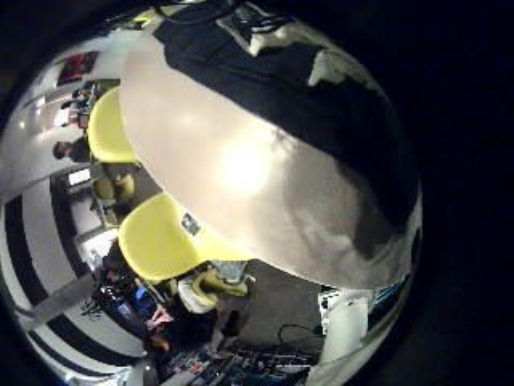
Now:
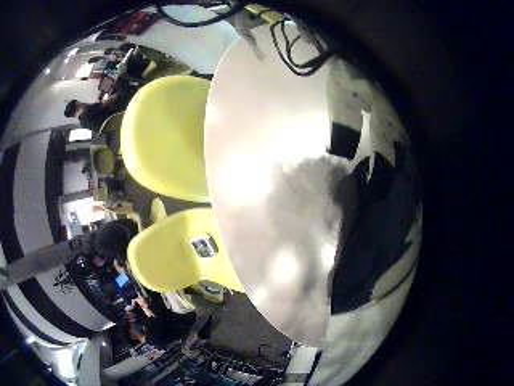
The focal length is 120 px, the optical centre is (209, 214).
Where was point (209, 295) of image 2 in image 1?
[230, 287]
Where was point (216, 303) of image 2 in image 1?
[241, 296]
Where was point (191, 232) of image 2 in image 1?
[178, 213]
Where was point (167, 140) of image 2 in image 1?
[117, 126]
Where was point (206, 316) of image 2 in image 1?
[228, 310]
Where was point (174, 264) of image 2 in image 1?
[167, 248]
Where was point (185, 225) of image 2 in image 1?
[169, 207]
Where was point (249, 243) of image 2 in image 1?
[143, 132]
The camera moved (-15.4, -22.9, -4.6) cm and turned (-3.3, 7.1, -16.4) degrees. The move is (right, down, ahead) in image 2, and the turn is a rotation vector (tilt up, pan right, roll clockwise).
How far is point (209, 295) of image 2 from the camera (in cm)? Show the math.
Match in image 1: (230, 287)
Lens distortion: too large to triangulate
Depth ≈ 139.1 cm
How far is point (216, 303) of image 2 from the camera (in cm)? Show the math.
Match in image 1: (241, 296)
Lens distortion: too large to triangulate
Depth ≈ 142.8 cm
